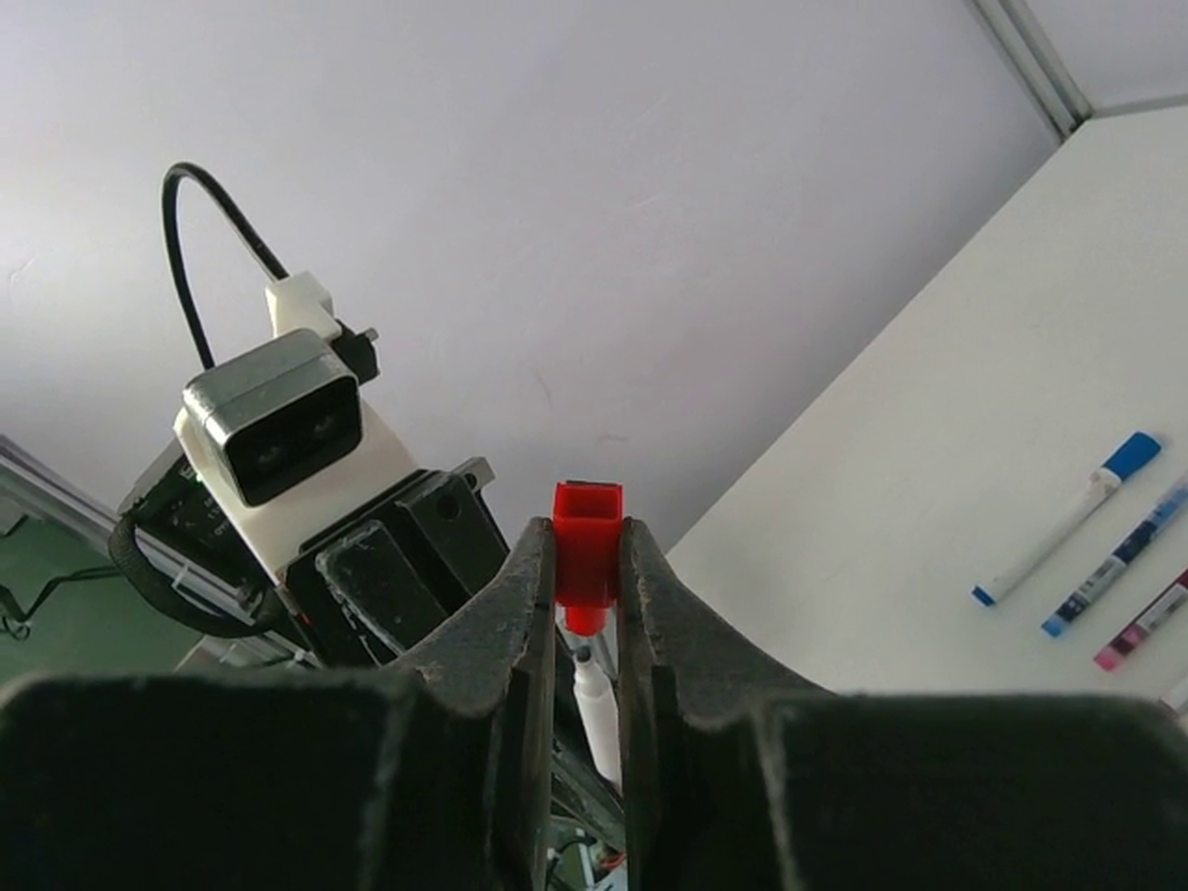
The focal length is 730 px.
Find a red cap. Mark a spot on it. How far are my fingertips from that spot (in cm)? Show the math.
Where the fingertips would meet: pixel (590, 527), depth ≈ 14.9 cm
Red cap: pixel (587, 509), depth ≈ 14.1 cm
Ahead = object depth - fingertip depth = 14.1 - 14.9 = -0.8 cm
Right of the fingertips ≈ -0.1 cm
Down from the fingertips ≈ -0.4 cm
Distance = sqrt(ahead^2 + right^2 + down^2) = sqrt((-0.8)^2 + (-0.1)^2 + (-0.4)^2) = 0.9 cm
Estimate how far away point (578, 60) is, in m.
0.705
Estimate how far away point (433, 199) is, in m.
0.722
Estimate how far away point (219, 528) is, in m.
0.271
